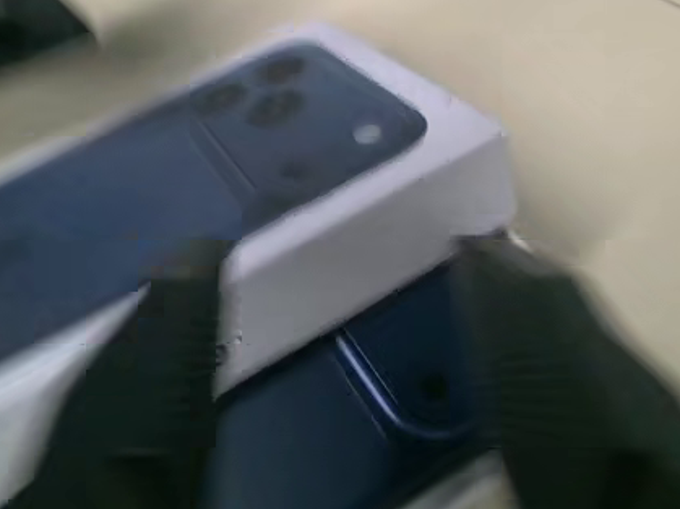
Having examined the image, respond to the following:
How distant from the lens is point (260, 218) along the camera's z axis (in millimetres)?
116

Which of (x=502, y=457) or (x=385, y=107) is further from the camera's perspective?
(x=385, y=107)

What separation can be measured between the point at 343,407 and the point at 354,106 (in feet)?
0.201

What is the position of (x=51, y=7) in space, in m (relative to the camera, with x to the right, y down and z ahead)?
(-0.083, -0.072, 0.174)

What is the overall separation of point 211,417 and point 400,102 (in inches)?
3.16

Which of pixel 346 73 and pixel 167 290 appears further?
pixel 346 73

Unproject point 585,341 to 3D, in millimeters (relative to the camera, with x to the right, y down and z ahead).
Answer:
(26, 9, 71)

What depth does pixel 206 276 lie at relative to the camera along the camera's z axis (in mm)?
81

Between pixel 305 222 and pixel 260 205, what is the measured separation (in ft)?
0.034

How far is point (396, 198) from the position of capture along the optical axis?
116mm

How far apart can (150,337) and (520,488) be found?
1.70 inches

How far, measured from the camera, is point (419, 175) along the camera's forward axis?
0.116 m

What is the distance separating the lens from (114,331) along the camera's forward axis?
72 millimetres

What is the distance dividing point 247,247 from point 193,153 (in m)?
0.032

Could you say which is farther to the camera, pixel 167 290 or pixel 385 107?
pixel 385 107

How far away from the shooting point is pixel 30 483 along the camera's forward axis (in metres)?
0.059

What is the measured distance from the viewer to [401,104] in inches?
5.04

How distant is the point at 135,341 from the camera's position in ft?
0.231

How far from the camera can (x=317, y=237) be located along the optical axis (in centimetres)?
11.3

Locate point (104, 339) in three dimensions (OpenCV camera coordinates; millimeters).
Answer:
(-26, 10, 71)
